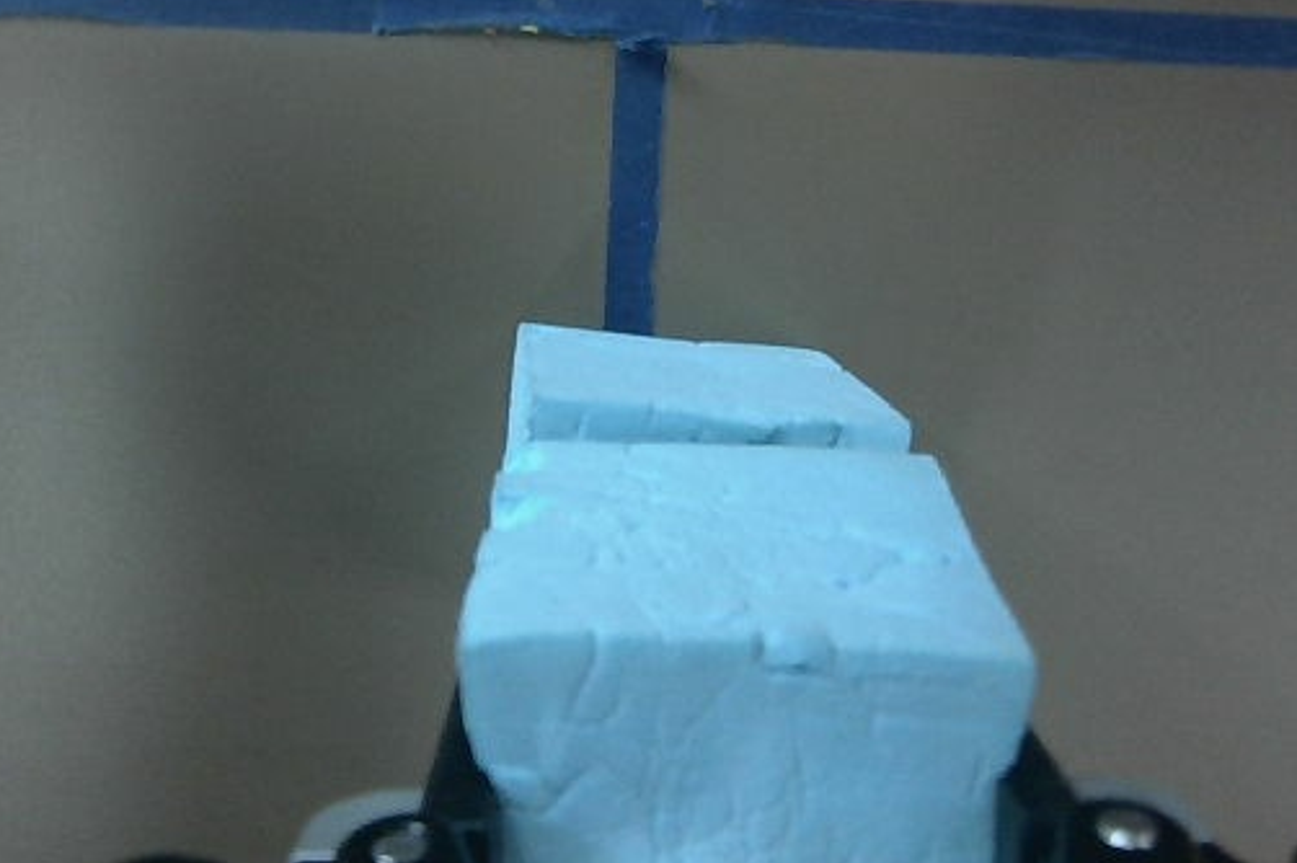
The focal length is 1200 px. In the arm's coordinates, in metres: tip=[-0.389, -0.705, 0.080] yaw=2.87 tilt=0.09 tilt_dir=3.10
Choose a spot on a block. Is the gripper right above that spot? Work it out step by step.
Block: pixel (750, 660)
Spot straight below the gripper: (720, 718)
Gap right in the image ~ -0.002 m
Gap up in the image ~ 0.023 m
Image right, in the arm's axes = (cos(yaw), sin(yaw)) = (cos(2.87), sin(2.87)) = (-0.963, 0.268)
Image up, in the arm's axes = (-sin(yaw), cos(yaw)) = (-0.268, -0.963)
Move = gap right * image right + gap up * image up = -0.002 * (-0.963, 0.268) + 0.023 * (-0.268, -0.963) = (-0.004, -0.023) m
Target = tip + move = (-0.389, -0.705) + (-0.004, -0.023) = (-0.393, -0.728) m
Distance to move = sqrt((-0.004)**2 + (-0.023)**2) = 0.023 m
Lined up (within 0.02 m)? 0.023 >= 0.02, so no
